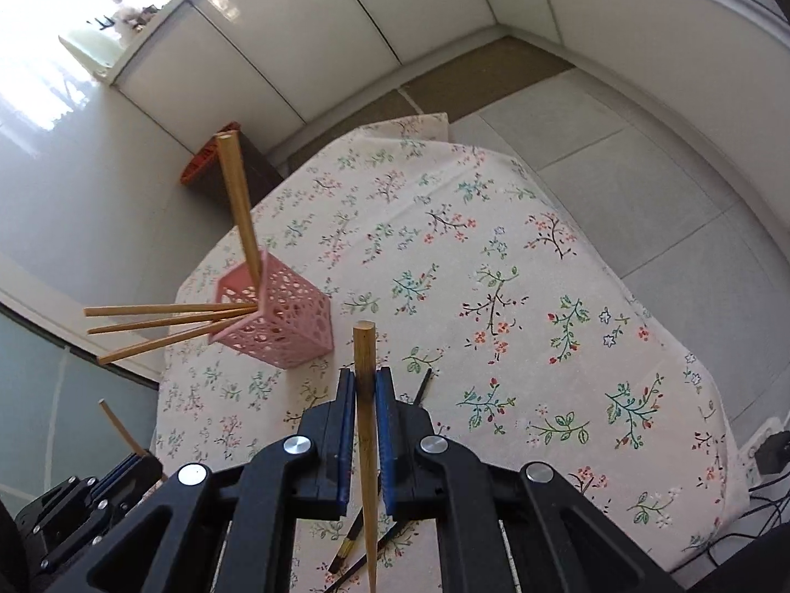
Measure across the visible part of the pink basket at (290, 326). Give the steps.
Physical size: about 12.7 cm
Edges: (216, 288), (332, 331)
Size in the image = sqrt((332 - 216)^2 + (331 - 288)^2) = 124 px
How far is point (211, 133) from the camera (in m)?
1.043
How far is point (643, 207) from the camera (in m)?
0.446
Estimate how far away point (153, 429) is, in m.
0.486
